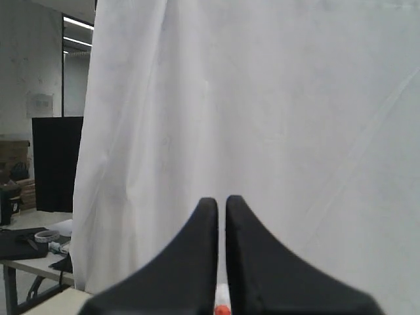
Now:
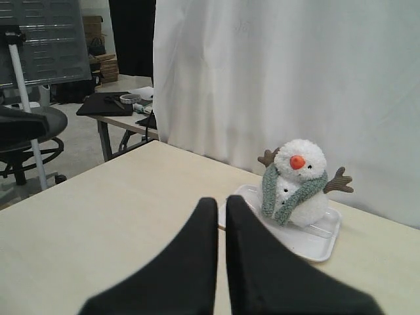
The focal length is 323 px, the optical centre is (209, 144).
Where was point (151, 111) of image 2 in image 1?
[68, 252]
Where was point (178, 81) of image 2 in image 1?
[100, 221]
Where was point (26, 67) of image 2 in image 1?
out of view
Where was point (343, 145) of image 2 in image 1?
hidden
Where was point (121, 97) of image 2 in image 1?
[36, 235]
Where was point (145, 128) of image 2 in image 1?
[59, 272]
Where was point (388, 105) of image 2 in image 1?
[301, 242]
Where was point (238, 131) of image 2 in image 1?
hidden
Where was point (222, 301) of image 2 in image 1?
out of view
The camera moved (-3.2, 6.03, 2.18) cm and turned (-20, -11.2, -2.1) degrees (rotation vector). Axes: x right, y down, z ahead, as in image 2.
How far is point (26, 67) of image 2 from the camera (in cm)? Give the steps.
Same point in image 1: out of view, so can't triangulate
Depth ~ 97.3 cm
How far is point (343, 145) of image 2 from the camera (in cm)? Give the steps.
Same point in image 1: hidden, so can't triangulate
Depth ~ 79.4 cm
